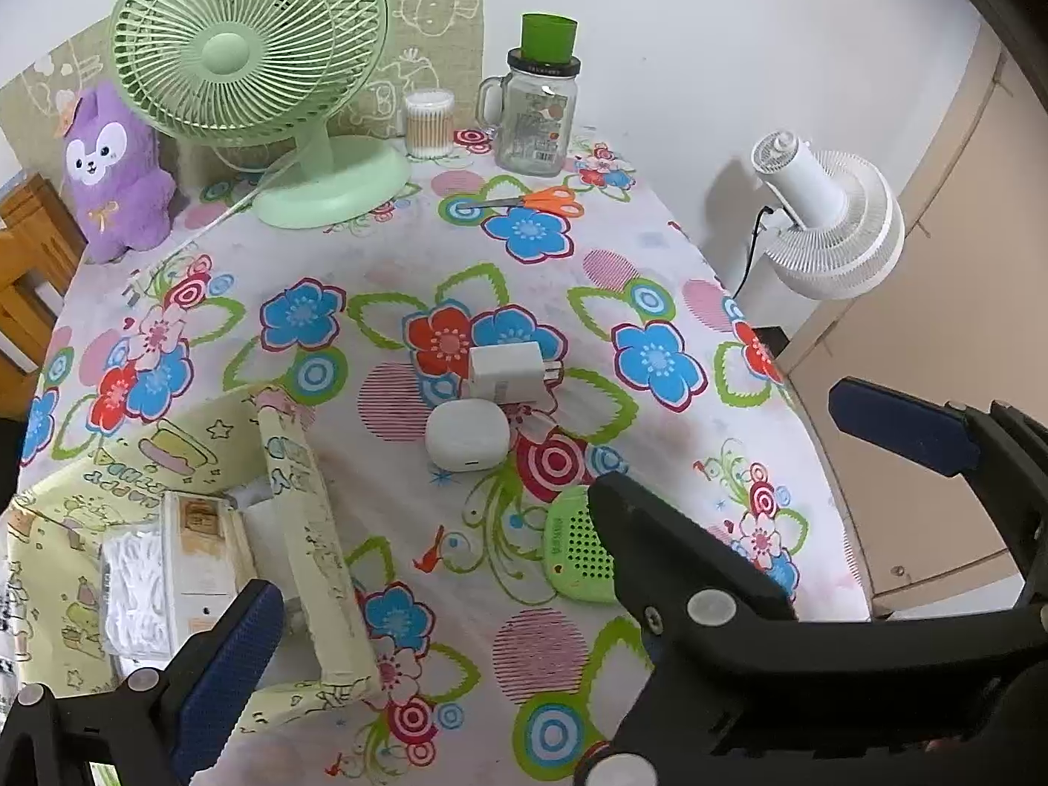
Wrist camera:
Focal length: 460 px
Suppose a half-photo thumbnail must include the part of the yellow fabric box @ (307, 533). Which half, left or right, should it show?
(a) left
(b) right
a
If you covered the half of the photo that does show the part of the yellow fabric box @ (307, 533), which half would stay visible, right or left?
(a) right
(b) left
a
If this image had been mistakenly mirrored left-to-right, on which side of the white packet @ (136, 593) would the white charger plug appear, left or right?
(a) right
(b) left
b
